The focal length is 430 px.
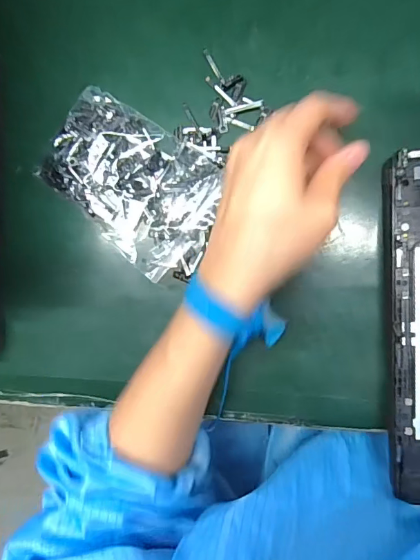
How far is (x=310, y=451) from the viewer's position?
1.025ft

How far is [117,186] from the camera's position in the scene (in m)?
0.33

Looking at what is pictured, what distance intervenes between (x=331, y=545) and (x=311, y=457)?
5.5 centimetres

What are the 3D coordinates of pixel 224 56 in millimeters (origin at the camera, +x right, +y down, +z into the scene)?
(11, -173, 330)

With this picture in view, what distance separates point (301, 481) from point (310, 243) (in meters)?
0.16

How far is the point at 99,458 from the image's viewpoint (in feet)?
0.90

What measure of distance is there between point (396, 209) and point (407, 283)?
52 millimetres

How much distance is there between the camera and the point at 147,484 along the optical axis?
10.46 inches

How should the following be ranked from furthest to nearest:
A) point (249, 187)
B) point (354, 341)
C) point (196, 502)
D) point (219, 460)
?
point (219, 460), point (354, 341), point (196, 502), point (249, 187)

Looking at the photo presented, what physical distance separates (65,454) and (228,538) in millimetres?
123

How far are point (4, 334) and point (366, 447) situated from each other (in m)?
0.31

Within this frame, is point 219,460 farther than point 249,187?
Yes

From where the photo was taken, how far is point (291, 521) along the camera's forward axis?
0.26 metres

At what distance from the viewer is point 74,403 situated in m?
0.36

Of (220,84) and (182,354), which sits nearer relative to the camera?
(182,354)

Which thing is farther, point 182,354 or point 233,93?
point 233,93

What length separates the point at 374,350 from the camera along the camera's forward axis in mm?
325

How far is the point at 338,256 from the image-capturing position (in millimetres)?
322

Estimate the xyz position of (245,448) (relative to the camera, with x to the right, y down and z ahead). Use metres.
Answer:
(0.038, 0.181, 0.459)

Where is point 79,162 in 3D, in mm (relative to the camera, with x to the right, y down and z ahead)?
(-100, -91, 330)

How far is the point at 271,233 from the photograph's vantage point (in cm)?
23.8

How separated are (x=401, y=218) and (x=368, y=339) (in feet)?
0.30

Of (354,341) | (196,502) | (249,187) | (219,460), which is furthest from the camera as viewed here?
(219,460)
